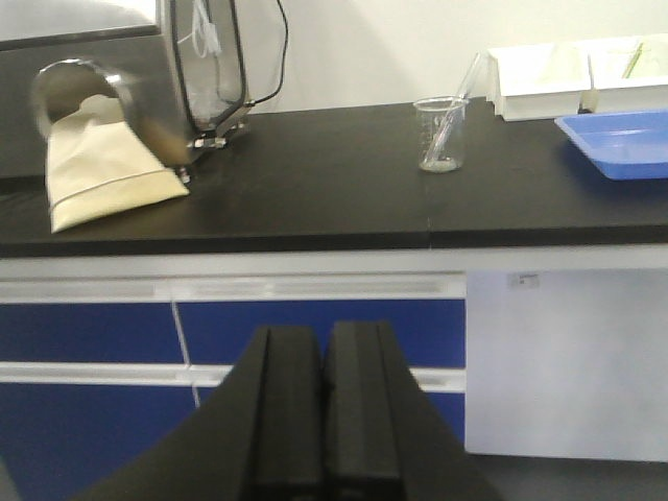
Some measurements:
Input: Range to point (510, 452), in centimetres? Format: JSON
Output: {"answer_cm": 118.4}
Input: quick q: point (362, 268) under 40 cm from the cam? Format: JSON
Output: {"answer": false}
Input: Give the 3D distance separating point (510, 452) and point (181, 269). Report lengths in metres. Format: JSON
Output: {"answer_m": 0.910}
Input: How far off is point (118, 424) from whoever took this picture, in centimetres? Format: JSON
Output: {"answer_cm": 81.8}
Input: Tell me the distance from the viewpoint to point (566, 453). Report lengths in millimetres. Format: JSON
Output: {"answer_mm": 1162}
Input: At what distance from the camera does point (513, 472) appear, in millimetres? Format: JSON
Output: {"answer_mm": 1163}
